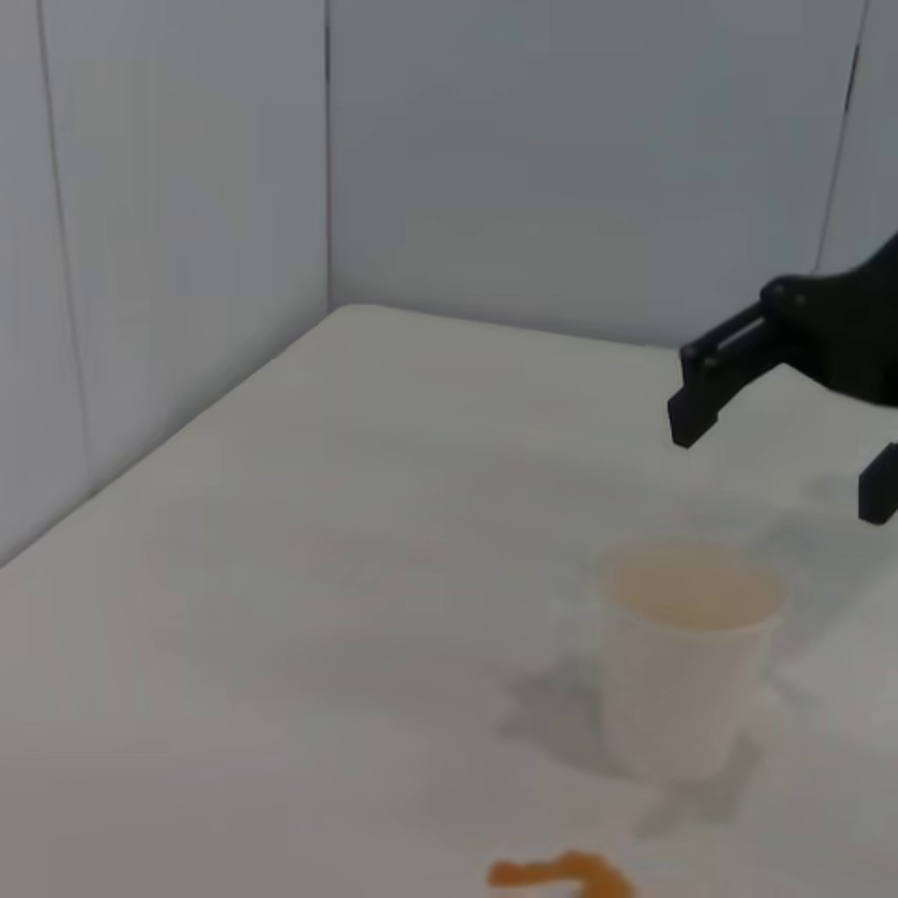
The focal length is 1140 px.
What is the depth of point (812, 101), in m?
0.798
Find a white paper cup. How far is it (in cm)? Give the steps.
Position in the image: (695, 612)
Edge pixels: (693, 545), (693, 781)
Span in pixels = 781 - 545 = 236 px
True span ≈ 9.6 cm
Distance = focal length × true span / span in pixels = 1140 × 9.6 / 236 = 46.4 cm
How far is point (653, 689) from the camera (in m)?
0.449
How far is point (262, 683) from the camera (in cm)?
51.3
